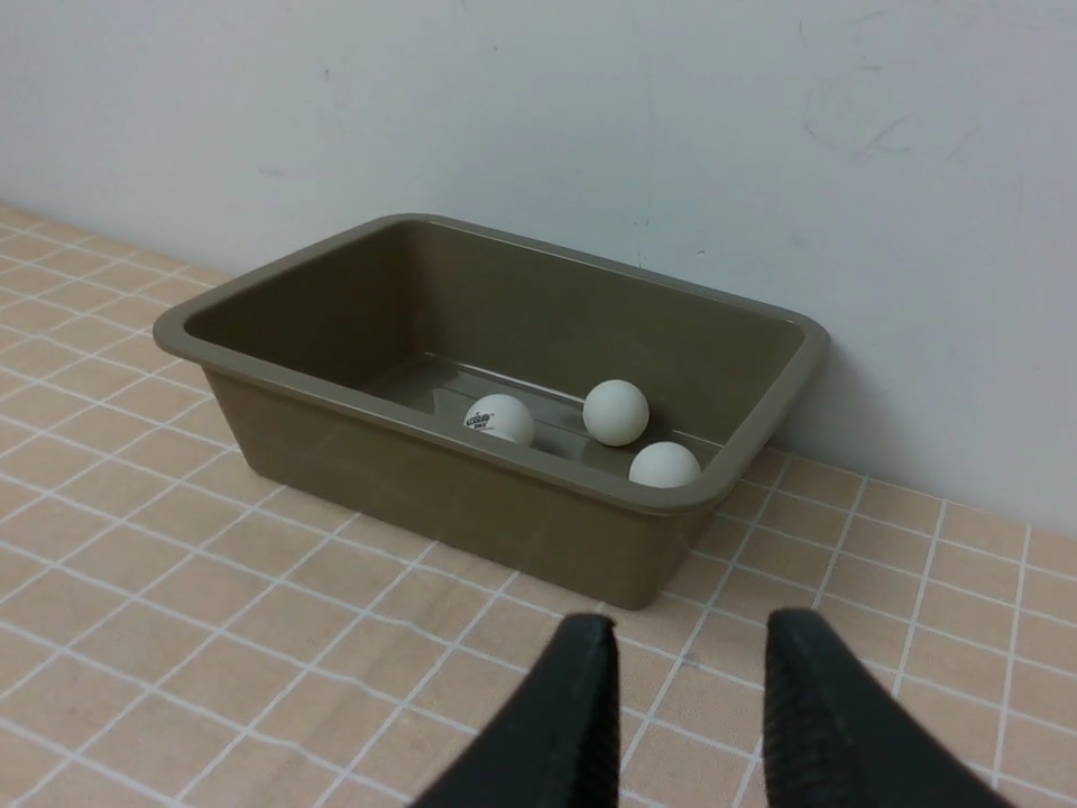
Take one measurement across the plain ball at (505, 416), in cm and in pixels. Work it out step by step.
Real size ≈ 3.6 cm
Endpoints: (472, 406), (534, 426)
Size in the image = √((534 - 472)² + (426 - 406)²) = 65 px
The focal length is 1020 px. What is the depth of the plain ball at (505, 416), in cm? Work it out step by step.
Depth = focal length × real size / size in the image = 1020 × 3.6 / 65 = 56.5 cm
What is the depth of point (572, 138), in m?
0.615
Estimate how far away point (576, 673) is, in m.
0.099
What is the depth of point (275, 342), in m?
0.572
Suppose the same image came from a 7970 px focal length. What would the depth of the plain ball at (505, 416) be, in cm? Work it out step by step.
Depth = focal length × real size / size in the image = 7970 × 3.6 / 65 = 441.4 cm
